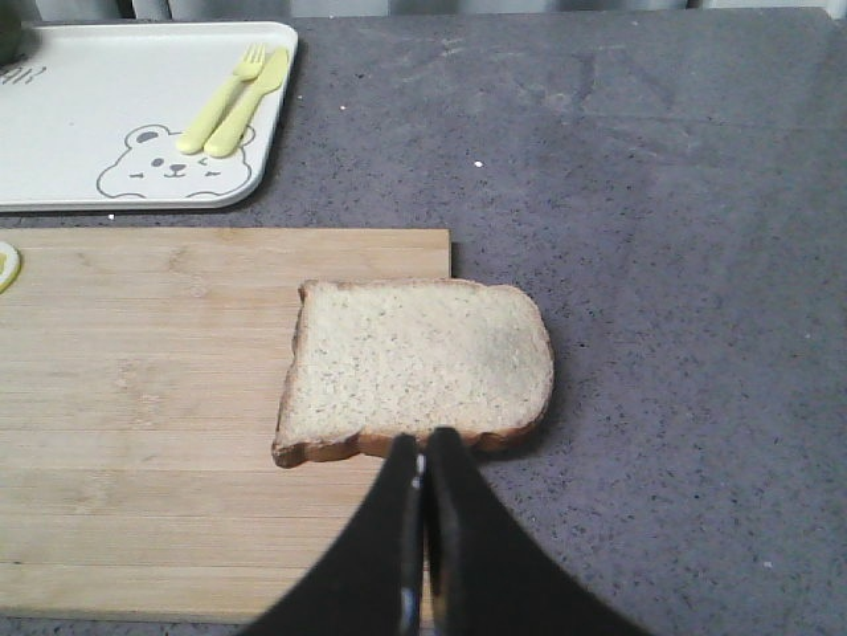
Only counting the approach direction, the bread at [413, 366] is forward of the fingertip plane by 20.7 centimetres.
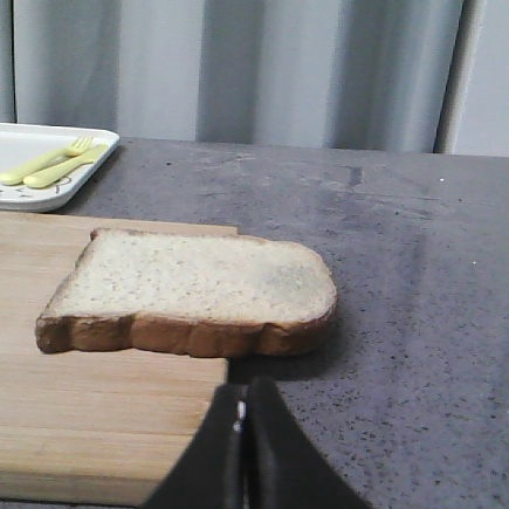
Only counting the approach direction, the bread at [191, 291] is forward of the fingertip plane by 16.3 centimetres.
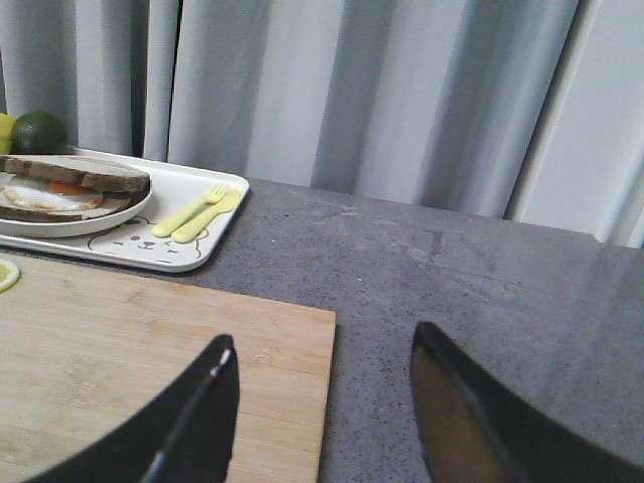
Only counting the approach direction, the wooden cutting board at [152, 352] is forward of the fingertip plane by 21.6 centimetres.
